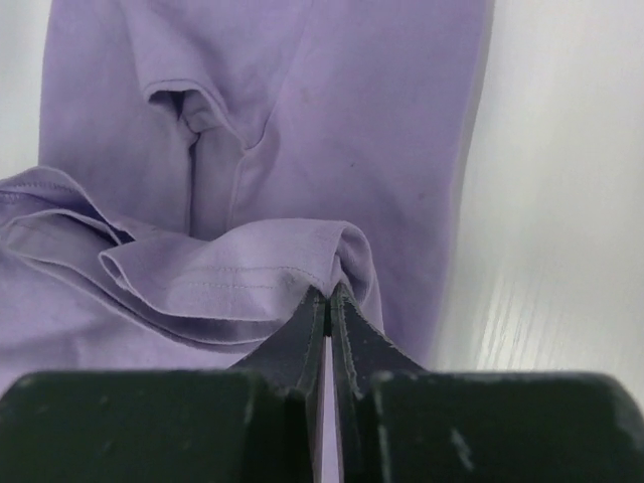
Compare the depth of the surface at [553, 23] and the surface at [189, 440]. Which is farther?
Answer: the surface at [553, 23]
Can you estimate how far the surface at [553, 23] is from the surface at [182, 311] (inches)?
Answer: around 7.7 inches
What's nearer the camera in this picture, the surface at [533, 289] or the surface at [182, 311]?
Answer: the surface at [182, 311]
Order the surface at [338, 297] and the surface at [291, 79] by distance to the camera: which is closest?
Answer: the surface at [338, 297]
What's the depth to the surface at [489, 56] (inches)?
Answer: around 7.7 inches
